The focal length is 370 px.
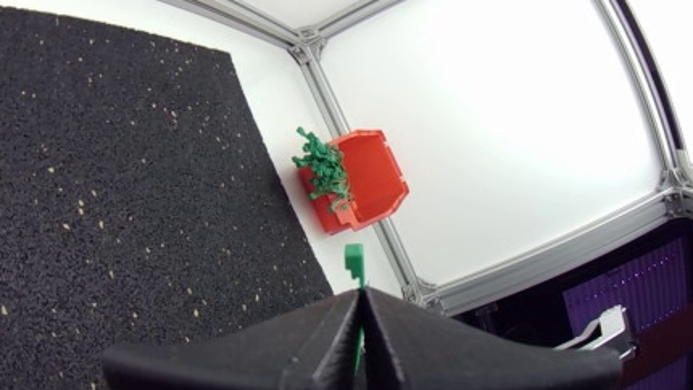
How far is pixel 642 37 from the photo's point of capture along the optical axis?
58.9 centimetres

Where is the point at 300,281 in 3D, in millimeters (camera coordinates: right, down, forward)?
(-60, 111, 462)

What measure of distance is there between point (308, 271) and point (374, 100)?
50.8 centimetres

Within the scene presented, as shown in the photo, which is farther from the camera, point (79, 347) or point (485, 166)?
point (485, 166)

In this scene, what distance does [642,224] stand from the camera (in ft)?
2.210

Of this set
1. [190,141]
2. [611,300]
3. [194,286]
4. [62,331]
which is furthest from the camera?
[611,300]

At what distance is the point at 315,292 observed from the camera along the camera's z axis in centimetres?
48.3

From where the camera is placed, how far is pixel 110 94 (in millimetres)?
279

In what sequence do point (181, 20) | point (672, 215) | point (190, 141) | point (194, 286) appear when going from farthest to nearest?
point (672, 215) > point (181, 20) > point (190, 141) > point (194, 286)

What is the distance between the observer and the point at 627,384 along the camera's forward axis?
1770 millimetres

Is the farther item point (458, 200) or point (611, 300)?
point (611, 300)

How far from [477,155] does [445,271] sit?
29.8 cm

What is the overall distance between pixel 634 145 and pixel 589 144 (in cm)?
13.2

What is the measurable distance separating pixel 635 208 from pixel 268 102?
853 mm

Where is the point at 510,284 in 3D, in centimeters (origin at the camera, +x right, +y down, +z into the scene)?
(39.1, 21.5, 79.7)

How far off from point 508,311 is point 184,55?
2032 millimetres

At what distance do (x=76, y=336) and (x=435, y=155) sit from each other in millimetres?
786

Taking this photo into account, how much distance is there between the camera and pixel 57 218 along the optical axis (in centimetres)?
19.6

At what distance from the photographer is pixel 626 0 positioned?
1.858ft

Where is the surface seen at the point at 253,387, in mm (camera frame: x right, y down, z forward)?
(-11, 22, 37)

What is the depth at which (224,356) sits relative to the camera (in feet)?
0.150

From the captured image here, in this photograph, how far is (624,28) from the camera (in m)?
0.610

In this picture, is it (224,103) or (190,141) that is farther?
(224,103)
